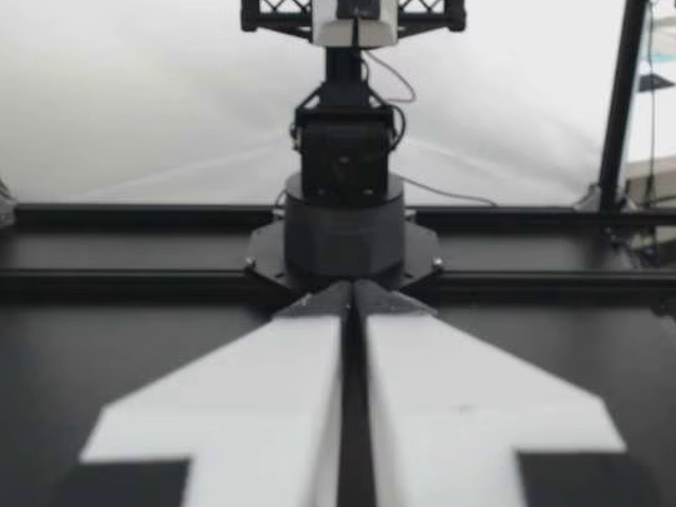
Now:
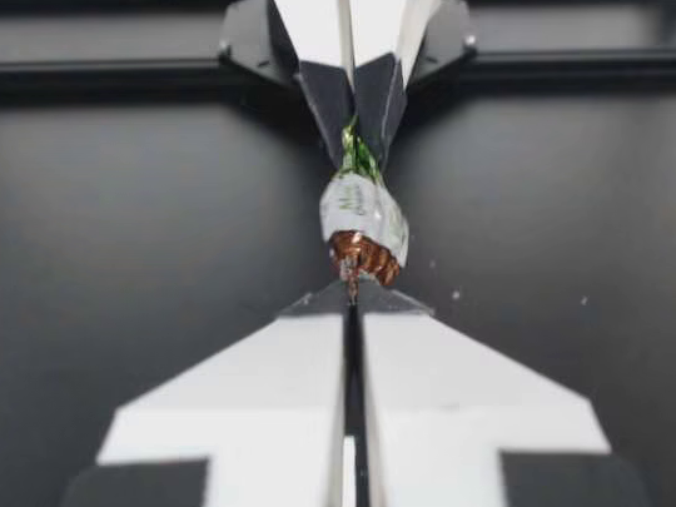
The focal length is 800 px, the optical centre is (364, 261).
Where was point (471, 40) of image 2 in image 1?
[438, 261]
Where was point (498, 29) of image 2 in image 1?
[462, 253]
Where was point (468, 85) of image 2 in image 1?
[437, 296]
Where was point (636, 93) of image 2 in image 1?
[566, 304]
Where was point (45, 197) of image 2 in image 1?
[109, 372]
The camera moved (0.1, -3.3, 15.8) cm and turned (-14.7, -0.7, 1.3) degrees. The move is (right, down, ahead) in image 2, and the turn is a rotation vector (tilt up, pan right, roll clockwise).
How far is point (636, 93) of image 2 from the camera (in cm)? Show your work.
Match in image 1: (566, 304)
Lens distortion: small
Without the rotation = (566, 304) rotated by (14.7, 0.7, -1.3) degrees = (579, 91)
Parallax in x = 579 - 636 = -57 px
Pixels from centre = 579 - 364 = 215 px
Depth = (focal length * move right - pixels from centre * move ahead) / parallax = (800 * 0.1 - 215 * 15.8) / (-57) = (80 - 3397) / (-57) = -3317 / (-57) = 58.2 cm
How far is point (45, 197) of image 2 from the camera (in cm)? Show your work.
Match in image 1: (109, 372)
Lens distortion: small
Without the rotation = (109, 372) rotated by (14.7, 0.7, -1.3) degrees = (121, 171)
Parallax in x = 121 - 45 = 76 px
Pixels from centre = 121 - 364 = -243 px
Depth = (focal length * move right - pixels from centre * move ahead) / parallax = (800 * 0.1 - (-243) * 15.8) / 76 = (80 - (-3839.4)) / 76 = 3919.4 / 76 = 51.6 cm
